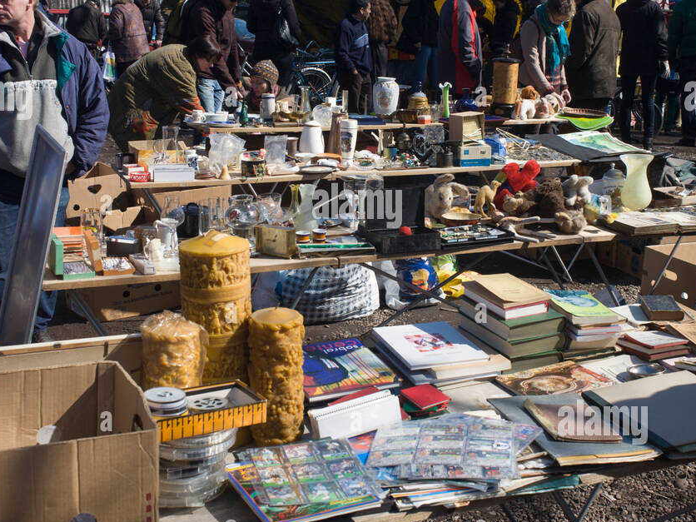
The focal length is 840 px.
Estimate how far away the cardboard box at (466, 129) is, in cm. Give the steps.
Edges: (448, 127), (484, 127)
Real span ≈ 26.2 cm
Span in pixels = 484 - 448 = 36 px
Depth = focal length · real span / span in pixels = 840 · 26.2 / 36 = 611.3 cm
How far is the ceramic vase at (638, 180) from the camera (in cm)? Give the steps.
Edges: (637, 151), (638, 210)
Real span ≈ 34.3 cm
Span in pixels = √((638 - 637)² + (210 - 151)²) = 59 px
Depth = focal length · real span / span in pixels = 840 · 34.3 / 59 = 488.3 cm
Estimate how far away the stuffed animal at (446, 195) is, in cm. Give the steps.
Edges: (425, 216), (462, 184)
Real span ≈ 27.1 cm
Span in pixels = √((462 - 425)² + (216 - 184)²) = 49 px
Depth = focal length · real span / span in pixels = 840 · 27.1 / 49 = 464.6 cm
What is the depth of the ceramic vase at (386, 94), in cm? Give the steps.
Edges: (385, 76), (385, 117)
Real span ≈ 34.8 cm
Span in pixels = 117 - 76 = 41 px
Depth = focal length · real span / span in pixels = 840 · 34.8 / 41 = 713.0 cm
